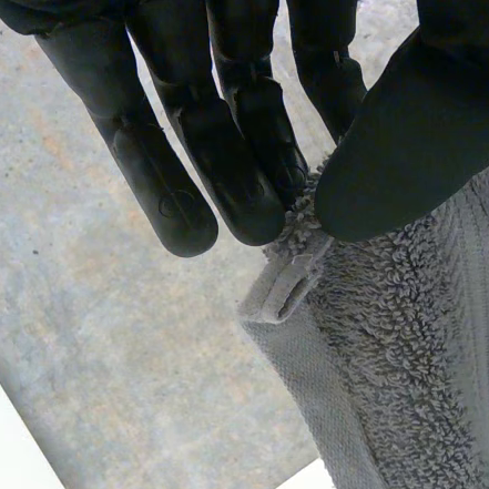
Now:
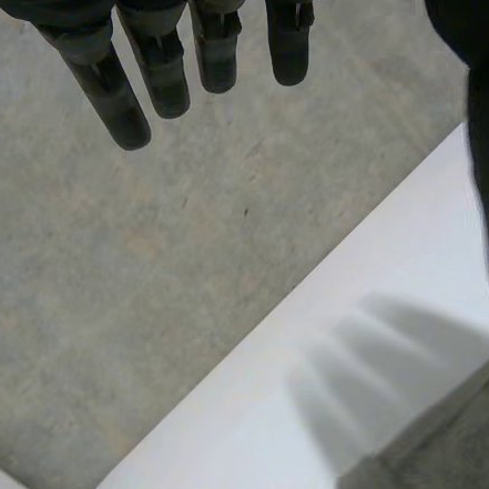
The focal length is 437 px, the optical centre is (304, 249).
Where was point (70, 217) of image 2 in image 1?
[193, 363]
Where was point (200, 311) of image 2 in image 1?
[265, 447]
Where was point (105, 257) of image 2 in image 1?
[209, 395]
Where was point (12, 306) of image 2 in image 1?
[139, 419]
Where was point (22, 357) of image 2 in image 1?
[135, 458]
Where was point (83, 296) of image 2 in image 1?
[187, 421]
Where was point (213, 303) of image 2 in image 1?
[276, 443]
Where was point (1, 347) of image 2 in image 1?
[123, 448]
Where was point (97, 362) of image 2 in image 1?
[184, 472]
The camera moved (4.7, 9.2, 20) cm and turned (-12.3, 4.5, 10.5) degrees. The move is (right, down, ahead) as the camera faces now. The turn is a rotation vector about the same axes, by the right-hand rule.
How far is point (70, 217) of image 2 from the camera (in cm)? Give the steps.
Match in image 1: (193, 363)
Lens distortion: small
Corrected for the turn = (193, 363) rotated by (12.3, -4.5, -10.5) degrees = (175, 289)
Disparity in x = 175 − 70 = 105 px
Pixels from centre = 175 − 304 = -129 px
Depth = (focal length × move right − pixels from centre × move ahead) / disparity = (437 × 4.7 − (-129) × 20) / 105 = (2053.9 − (-2580)) / 105 = 4633.9 / 105 = 44.1 cm
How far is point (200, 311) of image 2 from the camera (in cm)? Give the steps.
Match in image 1: (265, 447)
Lens distortion: small
Corrected for the turn = (265, 447) rotated by (12.3, -4.5, -10.5) degrees = (260, 350)
Disparity in x = 260 − 200 = 60 px
Pixels from centre = 260 − 304 = -44 px
Depth = (focal length × move right − pixels from centre × move ahead) / disparity = (437 × 4.7 − (-44) × 20) / 60 = (2053.9 − (-880)) / 60 = 2933.9 / 60 = 48.9 cm
